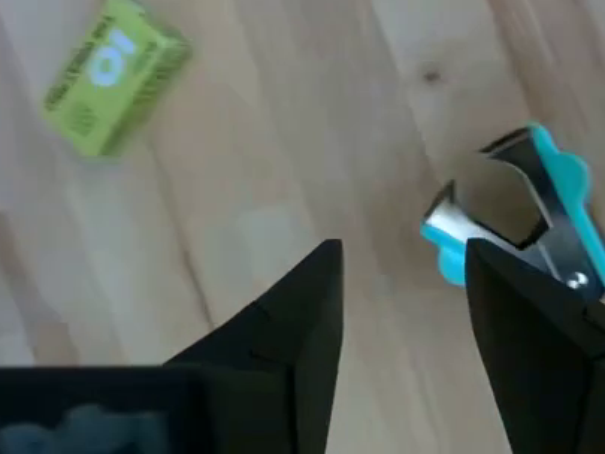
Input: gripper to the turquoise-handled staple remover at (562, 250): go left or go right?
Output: right
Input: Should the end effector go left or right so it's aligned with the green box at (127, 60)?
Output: left
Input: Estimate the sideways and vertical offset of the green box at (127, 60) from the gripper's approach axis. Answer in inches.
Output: left 3.5 in and up 1.5 in
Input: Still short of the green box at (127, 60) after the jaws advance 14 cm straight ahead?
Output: no
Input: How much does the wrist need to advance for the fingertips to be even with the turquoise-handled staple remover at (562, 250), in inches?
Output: 0.6 in
